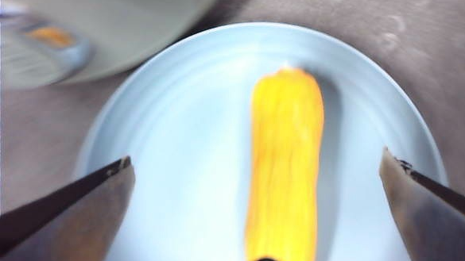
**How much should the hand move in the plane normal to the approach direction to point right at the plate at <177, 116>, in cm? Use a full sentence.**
Aligning the claw with the plate at <177, 116> in the gripper frame takes 5 centimetres left and 2 centimetres down.

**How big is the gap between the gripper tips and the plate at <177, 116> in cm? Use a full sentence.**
The separation between the fingertips and the plate at <177, 116> measures 11 centimetres.

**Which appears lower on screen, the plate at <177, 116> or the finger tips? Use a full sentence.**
The finger tips are lower in the image.

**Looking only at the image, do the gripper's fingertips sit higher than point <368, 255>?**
Yes.

